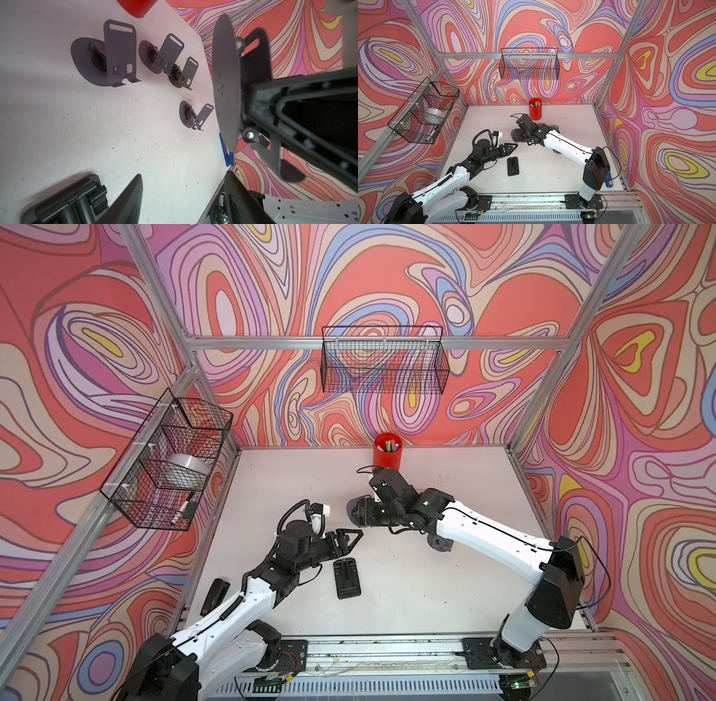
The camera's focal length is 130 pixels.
Input: Please determine how far apart pixel [128, 53] and the black folded stand at [64, 201] are. Use a full sentence.
Output: The distance from pixel [128, 53] to the black folded stand at [64, 201] is 19.7 centimetres.
Input: How much is the distance from pixel [184, 32] to pixel [217, 189]? Use a full sentence.
Output: The Euclidean distance from pixel [184, 32] to pixel [217, 189] measures 62.9 centimetres.
Input: Camera-to-black folded stand at [64, 201] range? Use a full sentence.
Output: Measured from the camera, the black folded stand at [64, 201] is 13.6 centimetres away.
Input: How far from the camera would you say pixel [128, 53] is? Use a full sentence.
Output: Seen from the camera, pixel [128, 53] lies at a depth of 20.5 centimetres.
Input: How distant is pixel [315, 41] from pixel [306, 28]? Use a full sentence.
Output: distance from pixel [306, 28] to pixel [315, 41] is roughly 6.6 centimetres
